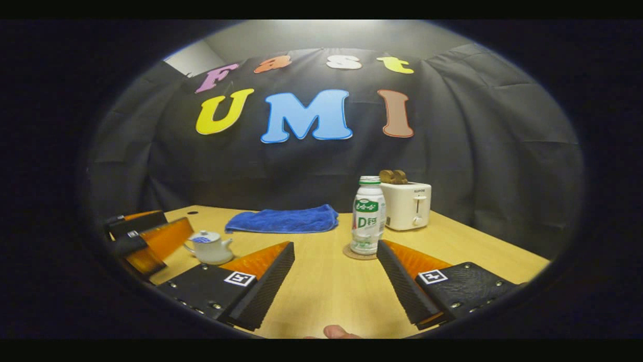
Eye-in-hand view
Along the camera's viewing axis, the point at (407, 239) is 14.0 inches out.
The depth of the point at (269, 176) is 27.6 inches.
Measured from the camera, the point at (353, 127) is 26.7 inches away.
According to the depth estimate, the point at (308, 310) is 6.0 inches from the camera.
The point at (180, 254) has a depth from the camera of 9.9 inches.
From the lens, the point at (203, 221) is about 20.0 inches away.
